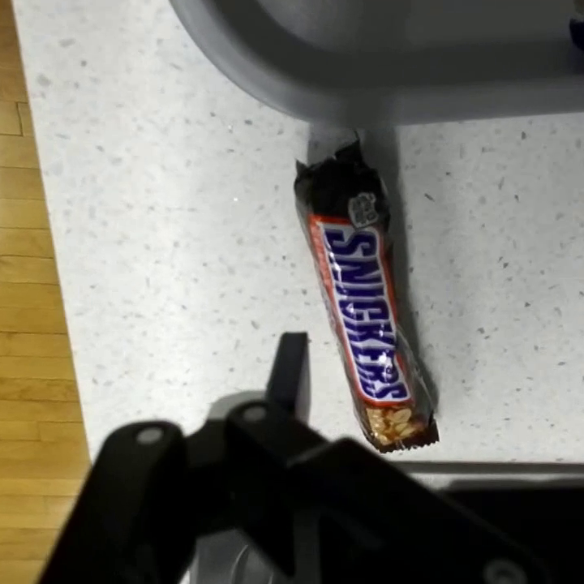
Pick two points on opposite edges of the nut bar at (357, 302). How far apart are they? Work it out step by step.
Actual span ~ 2.5 cm
Opposite edges: (327, 311), (395, 292)
Span in the image = sqrt((395 - 327)**2 + (311 - 292)**2) = 71 px
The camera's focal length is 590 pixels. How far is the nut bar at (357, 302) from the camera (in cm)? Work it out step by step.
Distance from the camera = focal length * actual span / span in the image = 590 * 2.5 / 71 = 20.8 cm
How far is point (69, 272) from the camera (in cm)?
22.3
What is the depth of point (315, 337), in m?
0.245
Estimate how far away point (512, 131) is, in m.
0.209
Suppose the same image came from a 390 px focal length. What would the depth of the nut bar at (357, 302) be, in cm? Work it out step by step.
Distance from the camera = focal length * actual span / span in the image = 390 * 2.5 / 71 = 13.7 cm
